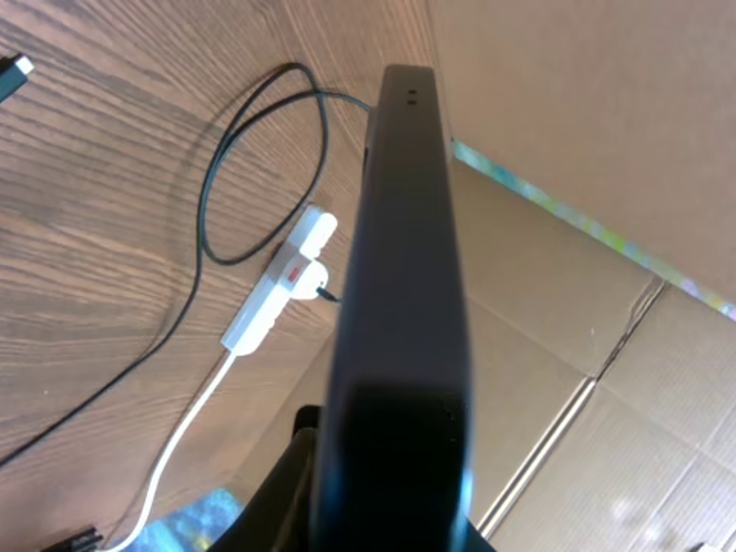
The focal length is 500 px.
Q1. Tell me the distance from the viewpoint to the spot at (x=391, y=410). Roughly is fine. Tell me briefly.
A1. Somewhere near 5 cm.

Q2. Roughly how far is the spot at (x=304, y=216) from the spot at (x=227, y=296) in the actual scene? Roughly is fine. Tell me briefly.
A2. About 13 cm, straight-line.

Q3. Would you say the spot at (x=735, y=411) lies more than 110 cm from where the camera is? Return a boolean.
A3. False

Q4. distance camera the spot at (x=92, y=52)
Roughly is fine. Tell me briefly.
A4. About 28 cm.

Q5. Distance of the spot at (x=548, y=31) from camera < 29 cm? Return a boolean.
A5. False

Q6. What's the z-distance of the spot at (x=304, y=216) from the camera? Roughly is fine. Tell me briefly.
A6. The camera is 60 cm from the spot at (x=304, y=216).

Q7. Let me know the depth of the spot at (x=512, y=36). Roughly is fine. Tell me briefly.
A7. 54 cm.

Q8. If I drew a straight line from the spot at (x=391, y=410) to the spot at (x=548, y=31), how long would it be? Roughly is fine. Tell me briefly.
A8. Estimated: 55 cm.

